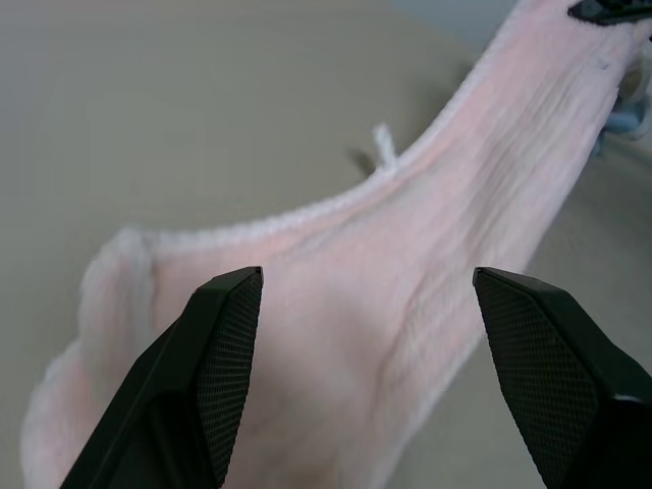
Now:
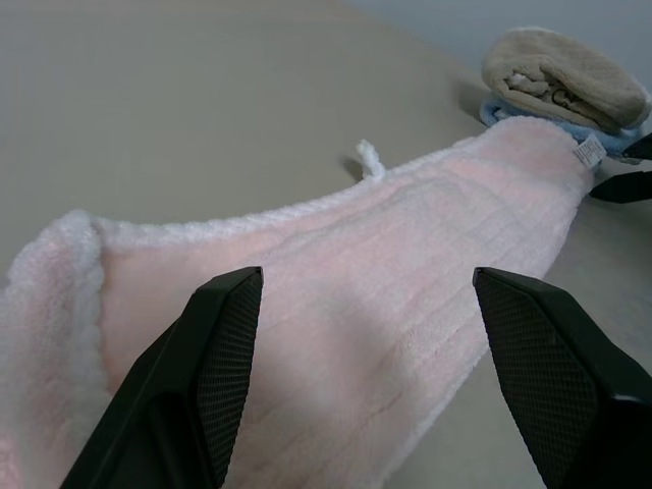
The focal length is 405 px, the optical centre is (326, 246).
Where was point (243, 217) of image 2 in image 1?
[265, 220]
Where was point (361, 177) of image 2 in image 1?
[371, 171]
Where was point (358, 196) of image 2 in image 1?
[368, 193]
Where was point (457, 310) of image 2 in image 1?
[463, 295]
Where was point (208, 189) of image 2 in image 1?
[231, 196]
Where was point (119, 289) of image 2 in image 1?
[165, 294]
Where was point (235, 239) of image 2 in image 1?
[260, 242]
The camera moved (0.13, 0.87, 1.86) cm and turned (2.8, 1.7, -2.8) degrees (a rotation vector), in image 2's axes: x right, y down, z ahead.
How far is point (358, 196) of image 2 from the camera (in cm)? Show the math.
Same point in image 1: (368, 193)
Lens distortion: small
Corrected for the turn = (368, 193) rotated by (-2.8, -1.7, 2.8) degrees = (358, 215)
Parallax in y = 215 - 196 = 19 px
Pixels from centre = 215 - 246 = -31 px
Depth = (focal length * move down - pixels from centre * move ahead) / parallax = (405 * 0.87 - (-31) * 1.86) / 19 = (352.35 - (-57.66)) / 19 = 410.01 / 19 = 21.6 cm
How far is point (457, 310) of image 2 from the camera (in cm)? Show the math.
Same point in image 1: (463, 295)
Lens distortion: small
Corrected for the turn = (463, 295) rotated by (-2.8, -1.7, 2.8) degrees = (448, 321)
Parallax in y = 321 - 310 = 11 px
Pixels from centre = 321 - 246 = 75 px
Depth = (focal length * move down - pixels from centre * move ahead) / parallax = (405 * 0.87 - 75 * 1.86) / 11 = (352.35 - 139.5) / 11 = 212.85 / 11 = 19.3 cm
